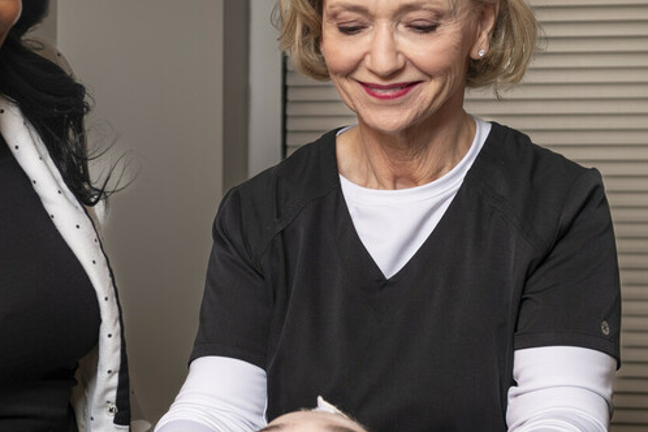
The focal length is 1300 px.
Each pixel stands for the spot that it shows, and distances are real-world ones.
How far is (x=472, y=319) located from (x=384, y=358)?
108mm

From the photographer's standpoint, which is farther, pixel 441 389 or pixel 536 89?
pixel 536 89

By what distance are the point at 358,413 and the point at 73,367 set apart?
33cm

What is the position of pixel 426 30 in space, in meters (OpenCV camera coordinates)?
(0.11, -0.20, 1.38)

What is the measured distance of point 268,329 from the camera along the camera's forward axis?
149 cm

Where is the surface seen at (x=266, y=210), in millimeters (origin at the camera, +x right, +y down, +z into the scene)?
(-68, -7, 1511)

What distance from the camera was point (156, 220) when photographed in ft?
8.43

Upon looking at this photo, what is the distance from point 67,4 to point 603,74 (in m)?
1.10

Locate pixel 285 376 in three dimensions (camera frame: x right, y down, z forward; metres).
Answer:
(-0.04, 0.18, 1.47)

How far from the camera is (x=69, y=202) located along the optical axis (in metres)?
1.47

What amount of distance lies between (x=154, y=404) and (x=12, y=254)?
123cm

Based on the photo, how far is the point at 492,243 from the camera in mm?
1416

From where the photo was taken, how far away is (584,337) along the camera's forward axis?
1.35 metres

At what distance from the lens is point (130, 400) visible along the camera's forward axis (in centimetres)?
162

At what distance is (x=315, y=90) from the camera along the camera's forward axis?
275 cm

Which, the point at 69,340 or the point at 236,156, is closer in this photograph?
the point at 69,340

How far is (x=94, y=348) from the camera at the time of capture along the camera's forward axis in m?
1.49

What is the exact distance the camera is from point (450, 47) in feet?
4.54

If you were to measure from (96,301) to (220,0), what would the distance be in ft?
3.99

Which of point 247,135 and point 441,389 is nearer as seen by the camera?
point 441,389

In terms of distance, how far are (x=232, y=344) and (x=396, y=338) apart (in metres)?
0.19
